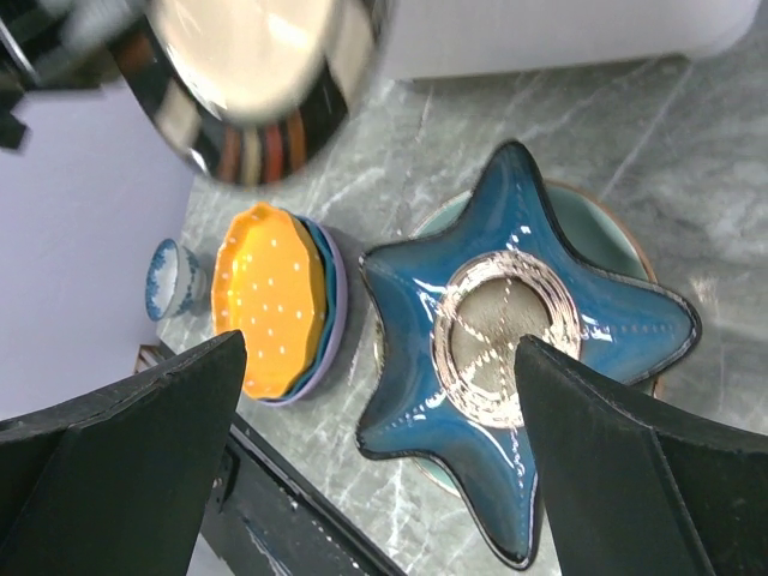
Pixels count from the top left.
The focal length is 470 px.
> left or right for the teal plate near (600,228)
right
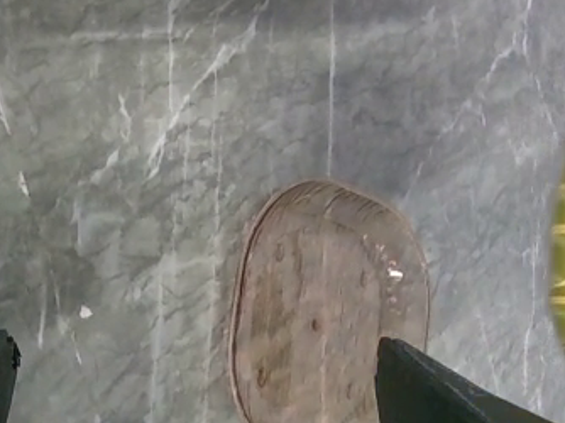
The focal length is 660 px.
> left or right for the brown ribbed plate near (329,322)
right
